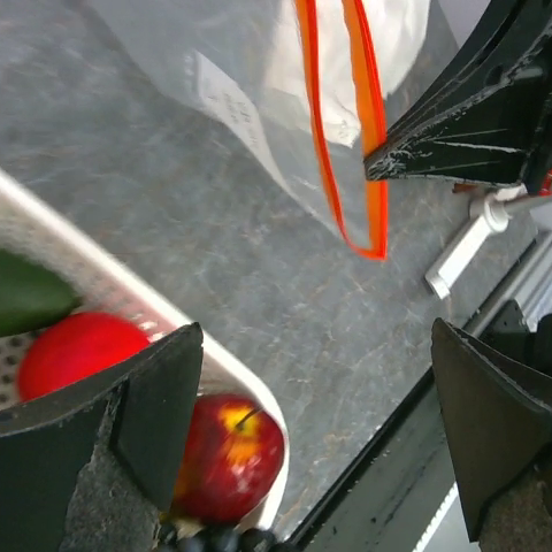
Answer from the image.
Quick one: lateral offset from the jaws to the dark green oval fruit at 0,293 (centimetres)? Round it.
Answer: left 18 centimetres
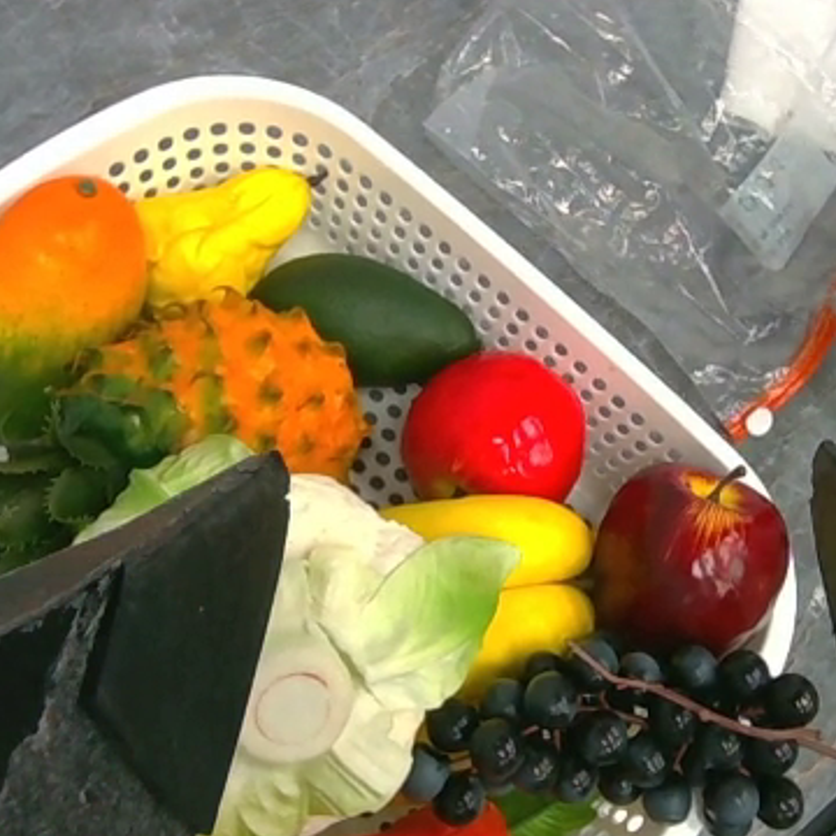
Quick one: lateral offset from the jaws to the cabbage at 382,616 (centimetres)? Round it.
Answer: left 5 centimetres
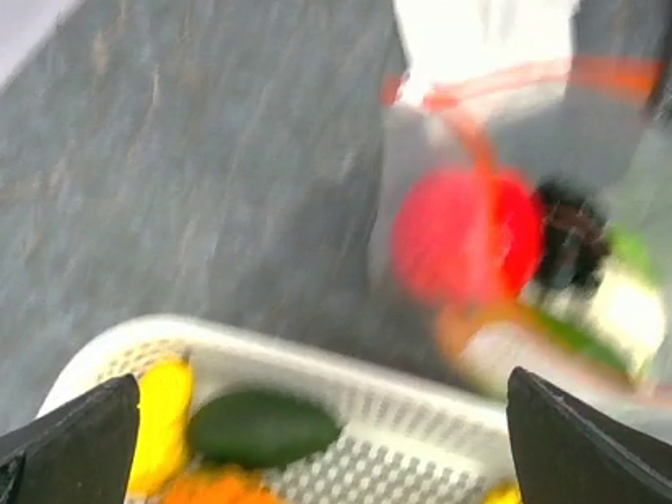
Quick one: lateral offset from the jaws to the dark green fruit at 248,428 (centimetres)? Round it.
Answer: left 5 centimetres
